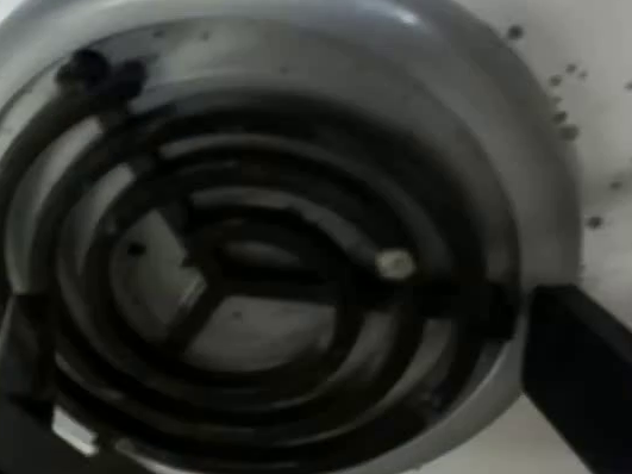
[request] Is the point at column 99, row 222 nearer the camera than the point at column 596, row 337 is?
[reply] no
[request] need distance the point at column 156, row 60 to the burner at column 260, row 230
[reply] 3.9 cm
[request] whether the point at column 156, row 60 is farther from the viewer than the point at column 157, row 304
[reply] no
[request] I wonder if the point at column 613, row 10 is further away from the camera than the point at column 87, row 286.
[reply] no
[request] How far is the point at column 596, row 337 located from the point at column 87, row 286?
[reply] 9.9 cm
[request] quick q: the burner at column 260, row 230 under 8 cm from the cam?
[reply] no
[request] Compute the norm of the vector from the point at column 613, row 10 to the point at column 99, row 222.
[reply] 10.0 cm
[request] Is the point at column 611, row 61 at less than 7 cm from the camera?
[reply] no
